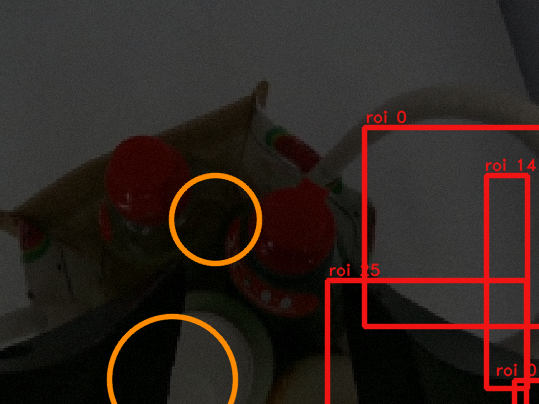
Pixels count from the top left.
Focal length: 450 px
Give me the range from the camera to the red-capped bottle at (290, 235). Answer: 143 millimeters
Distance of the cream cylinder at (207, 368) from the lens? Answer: 179 millimeters
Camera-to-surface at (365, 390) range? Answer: 114 millimeters
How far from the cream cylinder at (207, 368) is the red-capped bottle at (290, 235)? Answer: 74 millimeters
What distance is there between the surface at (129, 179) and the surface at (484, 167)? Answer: 346 millimeters
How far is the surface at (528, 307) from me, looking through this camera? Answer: 363 millimeters
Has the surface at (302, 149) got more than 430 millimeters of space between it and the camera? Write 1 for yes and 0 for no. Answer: 0
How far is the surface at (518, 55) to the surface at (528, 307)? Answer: 271 millimeters
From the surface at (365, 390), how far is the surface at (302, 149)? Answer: 127 millimeters
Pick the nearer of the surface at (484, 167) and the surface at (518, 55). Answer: the surface at (484, 167)
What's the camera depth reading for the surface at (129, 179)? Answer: 149 millimeters
